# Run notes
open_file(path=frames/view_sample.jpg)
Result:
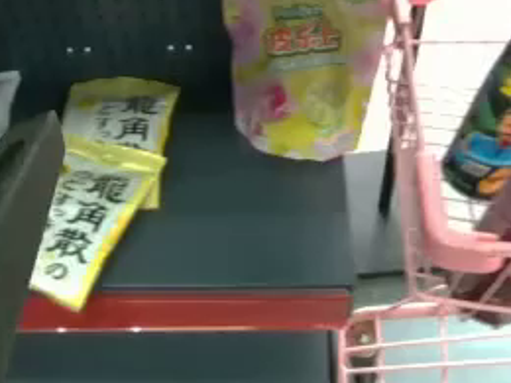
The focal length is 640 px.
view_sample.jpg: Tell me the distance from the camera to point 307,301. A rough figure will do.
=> 63 cm
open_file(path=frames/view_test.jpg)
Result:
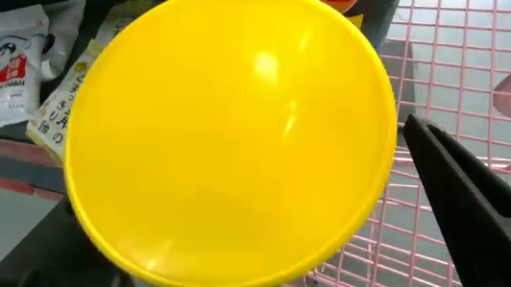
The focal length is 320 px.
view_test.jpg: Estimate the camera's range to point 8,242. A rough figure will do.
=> 107 cm
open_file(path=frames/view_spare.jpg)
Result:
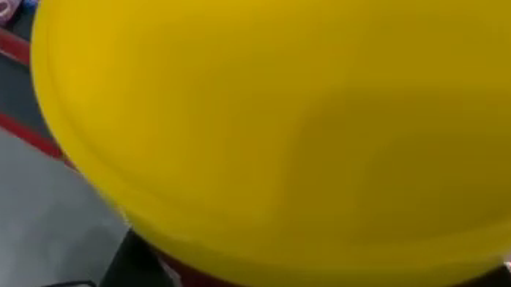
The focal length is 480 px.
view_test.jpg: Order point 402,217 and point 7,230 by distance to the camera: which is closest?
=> Point 402,217
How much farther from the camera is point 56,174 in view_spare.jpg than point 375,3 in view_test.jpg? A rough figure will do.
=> 107 cm
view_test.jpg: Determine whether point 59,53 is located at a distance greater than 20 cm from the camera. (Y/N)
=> Y
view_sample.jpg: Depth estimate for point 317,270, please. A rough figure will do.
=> 64 cm
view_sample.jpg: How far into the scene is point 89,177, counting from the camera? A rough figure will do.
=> 68 cm
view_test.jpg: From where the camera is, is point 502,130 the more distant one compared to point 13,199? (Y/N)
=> N
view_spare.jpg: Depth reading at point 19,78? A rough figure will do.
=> 123 cm
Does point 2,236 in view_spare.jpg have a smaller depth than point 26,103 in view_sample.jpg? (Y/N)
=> N
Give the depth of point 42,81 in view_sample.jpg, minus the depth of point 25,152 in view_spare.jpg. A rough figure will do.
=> -44 cm
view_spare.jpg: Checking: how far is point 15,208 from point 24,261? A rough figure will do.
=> 14 cm
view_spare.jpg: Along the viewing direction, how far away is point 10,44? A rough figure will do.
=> 83 cm
